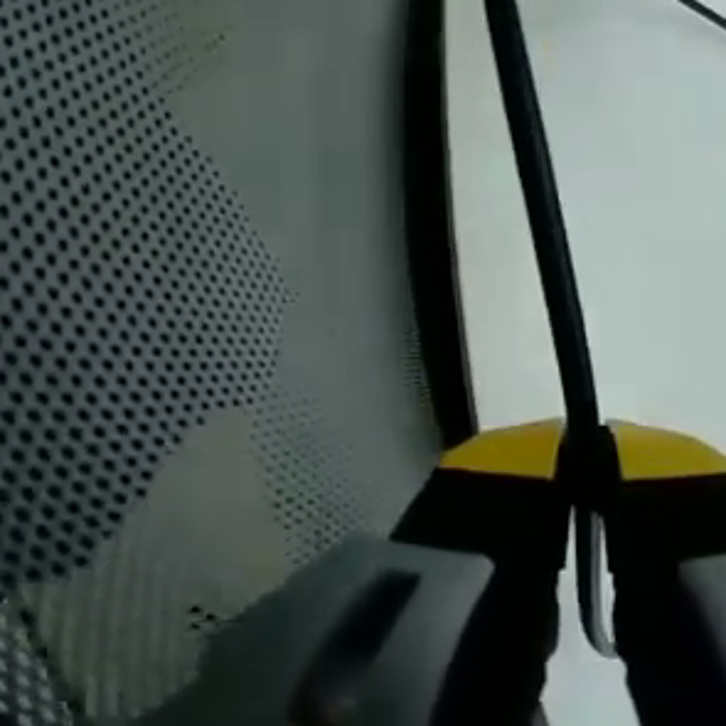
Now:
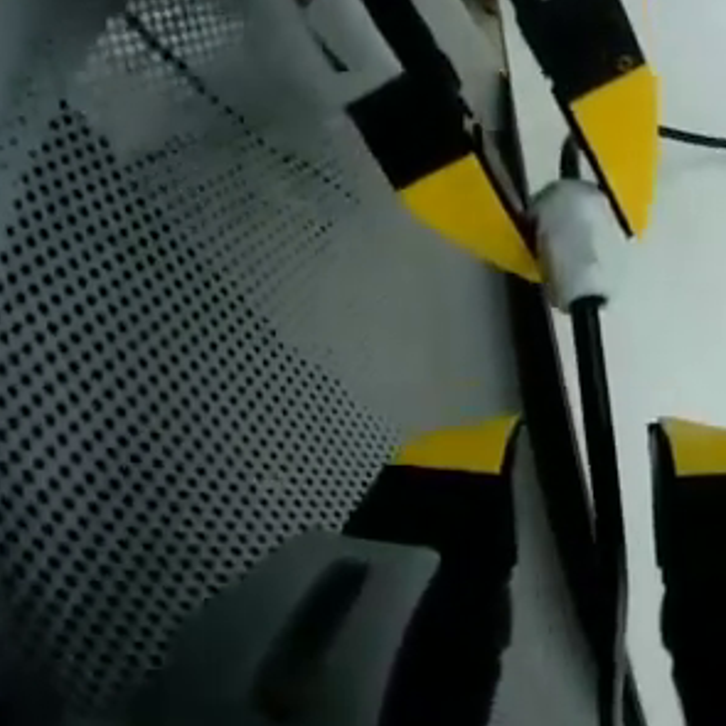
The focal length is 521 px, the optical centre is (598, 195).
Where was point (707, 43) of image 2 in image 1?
out of view
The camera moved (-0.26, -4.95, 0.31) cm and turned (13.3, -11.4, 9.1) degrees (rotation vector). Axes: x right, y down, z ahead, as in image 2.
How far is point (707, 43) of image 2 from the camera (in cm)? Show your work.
Same point in image 1: out of view, so can't triangulate
Depth by eye ≈ 39.3 cm
